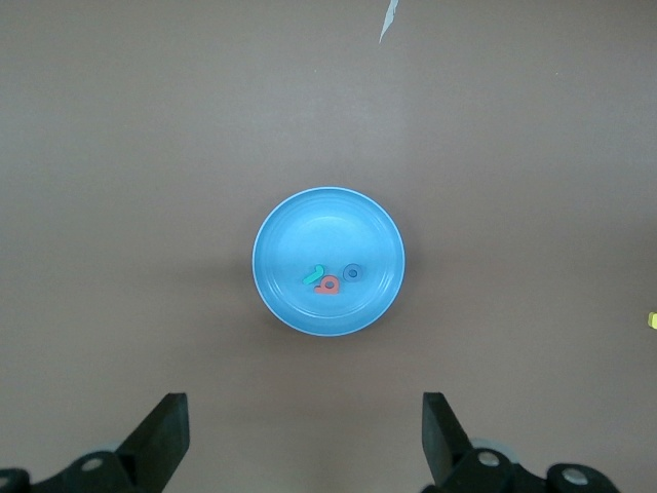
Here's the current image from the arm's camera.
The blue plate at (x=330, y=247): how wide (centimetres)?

19.6 centimetres

